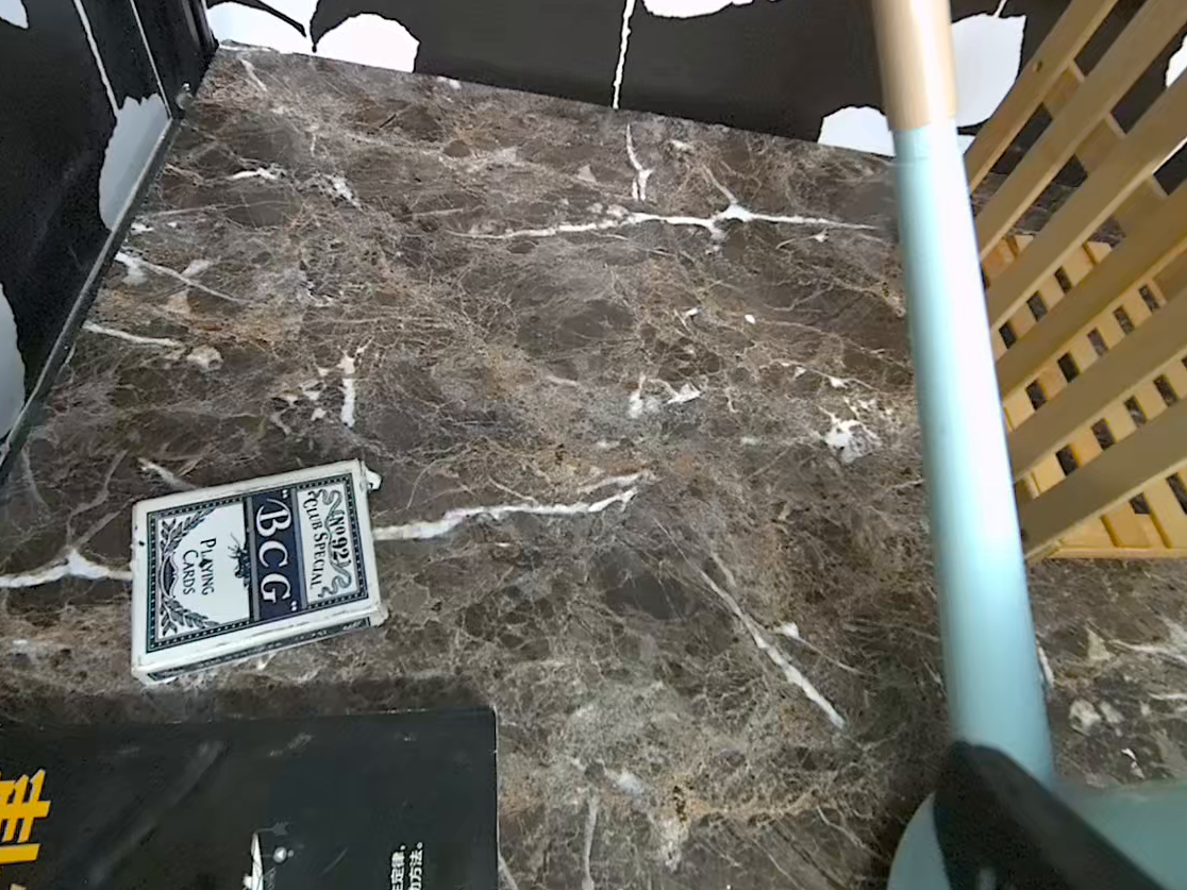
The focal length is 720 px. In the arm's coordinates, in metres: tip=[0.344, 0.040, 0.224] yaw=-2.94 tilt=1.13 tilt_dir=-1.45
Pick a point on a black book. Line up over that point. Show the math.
Black book: pixel (140, 856)
Going straight down, the gripper lands at: (497, 885)
Gap right in the image ≈ -0.049 m
Gap up in the image ≈ -0.010 m (measured in the arm's xy plane; from this camera angle, the point appears above the landing spot)
Image right, in the arm's axes = (cos(yaw), sin(yaw)) = (cos(-2.94), sin(-2.94)) = (-0.980, -0.200)
Image up, in the arm's axes = (-sin(yaw), cos(yaw)) = (0.200, -0.980)
Move = gap right · image right + gap up · image up = -0.049 · (-0.980, -0.200) + (-0.010) · (0.200, -0.980) = (0.046, 0.020) m
Target = tip + move = (0.344, 0.040) + (0.046, 0.020) = (0.390, 0.060) m
Length of the move = √(0.046² + 0.020²) = 0.050 m
Already lined up (within 0.02 m)? 0.050 ≥ 0.02, so no
